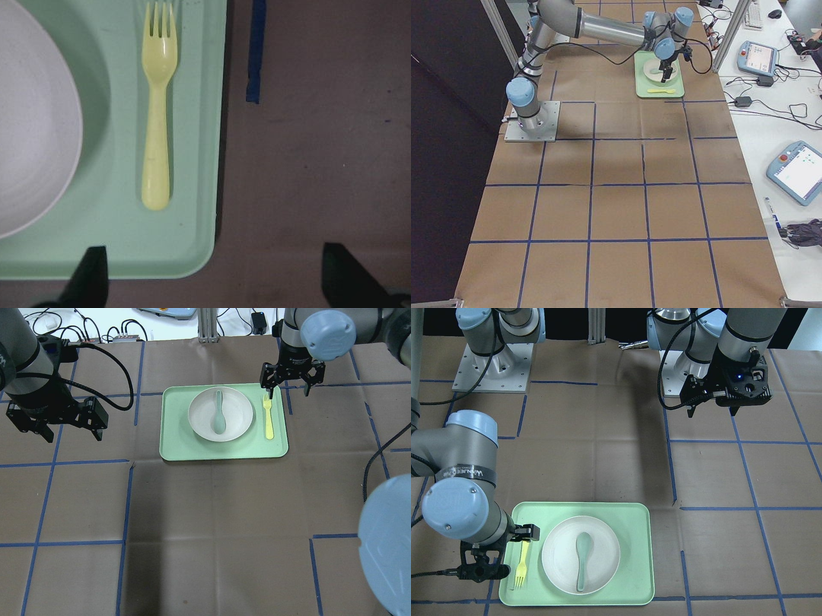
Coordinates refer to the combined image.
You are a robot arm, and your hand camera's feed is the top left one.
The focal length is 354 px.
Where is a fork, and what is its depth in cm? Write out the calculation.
Location: (156, 125)
Opposite edges: (160, 2), (160, 209)
Size in pixels = 209 - 2 = 207 px
Real size ≈ 15.9 cm
Distance = focal length × real size / size in pixels = 354 × 15.9 / 207 = 27.2 cm
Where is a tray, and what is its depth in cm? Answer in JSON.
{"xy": [193, 248], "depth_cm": 30.3}
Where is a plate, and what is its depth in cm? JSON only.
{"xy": [18, 133], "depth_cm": 26.6}
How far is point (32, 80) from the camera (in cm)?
25.6
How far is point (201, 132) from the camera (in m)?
0.274
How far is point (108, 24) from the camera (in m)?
0.249
